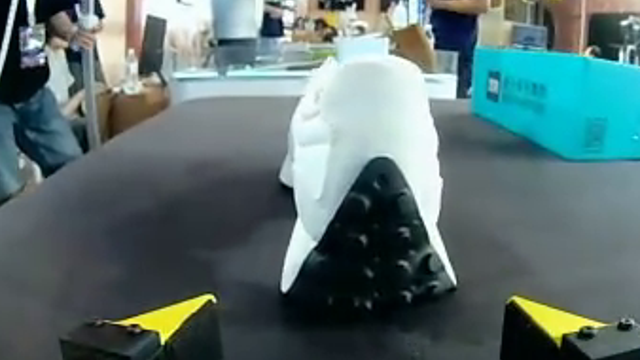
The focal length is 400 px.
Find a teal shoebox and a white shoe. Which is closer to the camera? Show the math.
Teal shoebox: pixel (586, 108), depth ≈ 46.1 cm
White shoe: pixel (366, 247), depth ≈ 17.2 cm
Comparison: 17.2 < 46.1
Answer: white shoe
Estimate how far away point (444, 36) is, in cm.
183.0
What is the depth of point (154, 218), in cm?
28.1
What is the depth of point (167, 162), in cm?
42.4
